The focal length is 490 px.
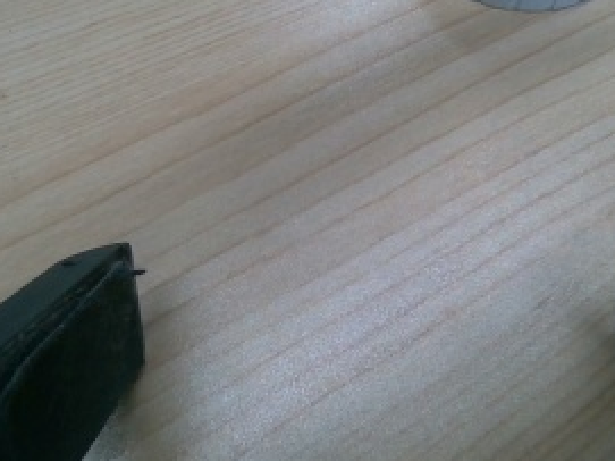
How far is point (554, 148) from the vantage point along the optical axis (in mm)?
114

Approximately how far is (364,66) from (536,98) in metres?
0.044

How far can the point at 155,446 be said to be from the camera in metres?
0.089

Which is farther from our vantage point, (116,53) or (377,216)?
(116,53)

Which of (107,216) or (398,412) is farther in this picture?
(107,216)

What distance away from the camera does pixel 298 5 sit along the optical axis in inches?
5.49

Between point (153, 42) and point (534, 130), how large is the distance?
102mm

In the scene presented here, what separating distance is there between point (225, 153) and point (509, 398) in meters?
0.080

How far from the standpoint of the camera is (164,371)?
0.095 meters

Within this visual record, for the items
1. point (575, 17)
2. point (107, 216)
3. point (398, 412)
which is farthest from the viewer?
point (575, 17)

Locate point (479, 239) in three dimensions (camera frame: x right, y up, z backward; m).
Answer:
(0.037, -0.002, -0.104)

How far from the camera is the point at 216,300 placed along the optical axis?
10.1 centimetres

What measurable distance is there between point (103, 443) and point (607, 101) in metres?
0.136

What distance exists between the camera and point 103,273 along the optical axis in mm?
77

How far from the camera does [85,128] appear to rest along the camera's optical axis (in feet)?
0.403

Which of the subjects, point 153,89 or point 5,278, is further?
point 153,89

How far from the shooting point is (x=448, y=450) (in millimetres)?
86

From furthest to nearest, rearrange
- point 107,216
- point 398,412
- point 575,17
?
point 575,17 → point 107,216 → point 398,412

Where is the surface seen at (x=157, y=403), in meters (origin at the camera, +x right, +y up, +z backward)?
(-0.028, -0.032, -0.093)

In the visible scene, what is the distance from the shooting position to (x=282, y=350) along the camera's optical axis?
3.78 inches

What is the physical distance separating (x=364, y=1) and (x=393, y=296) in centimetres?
8.8

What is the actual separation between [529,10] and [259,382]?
0.400 feet

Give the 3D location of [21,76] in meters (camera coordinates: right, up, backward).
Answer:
(-0.075, 0.041, -0.132)
